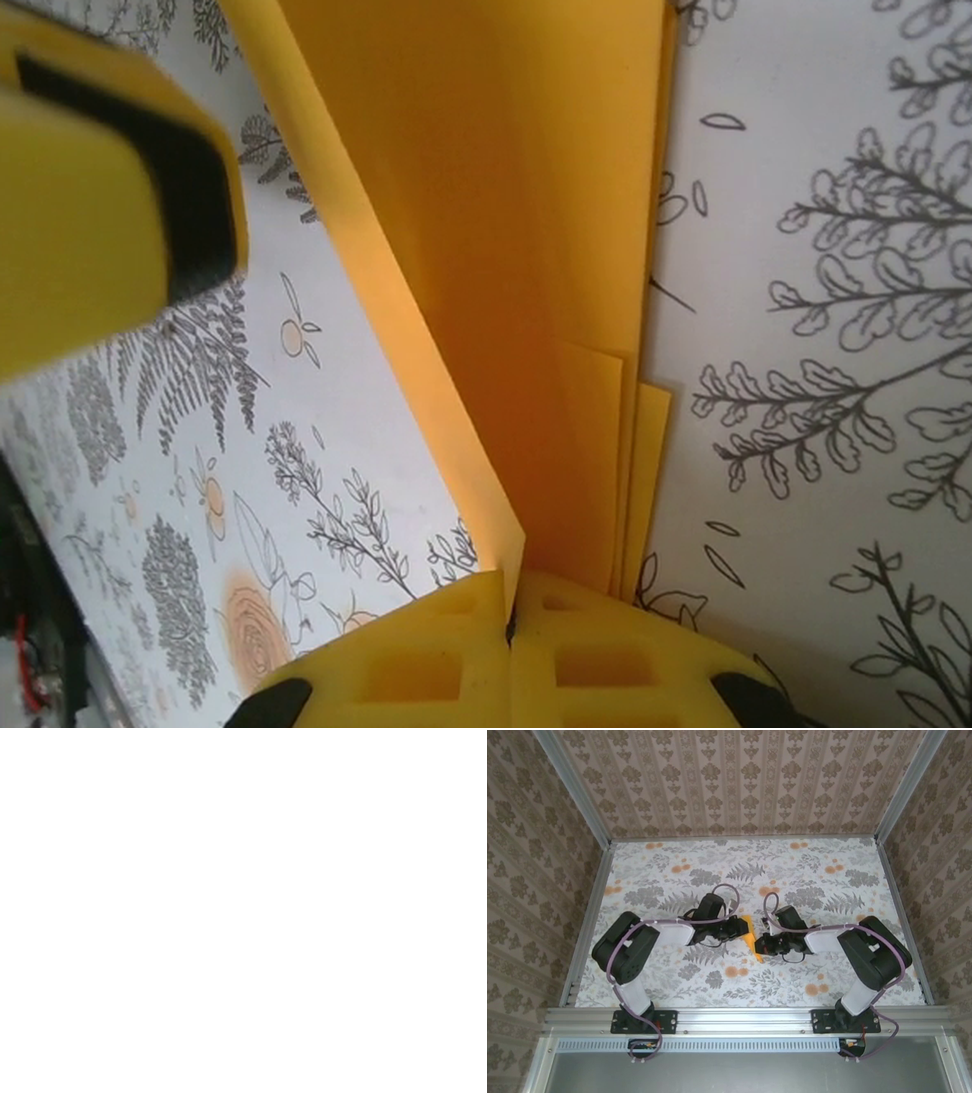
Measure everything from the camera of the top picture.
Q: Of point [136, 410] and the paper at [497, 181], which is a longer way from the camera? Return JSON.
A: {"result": "point [136, 410]"}
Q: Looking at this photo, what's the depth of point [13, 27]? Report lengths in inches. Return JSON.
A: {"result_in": 2.9}
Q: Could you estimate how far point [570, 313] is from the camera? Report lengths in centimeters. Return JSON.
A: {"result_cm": 8.1}
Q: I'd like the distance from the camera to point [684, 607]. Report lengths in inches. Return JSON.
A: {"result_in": 3.0}
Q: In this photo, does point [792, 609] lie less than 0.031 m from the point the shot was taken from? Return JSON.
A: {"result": false}
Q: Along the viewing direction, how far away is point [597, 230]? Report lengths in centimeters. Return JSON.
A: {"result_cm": 7.7}
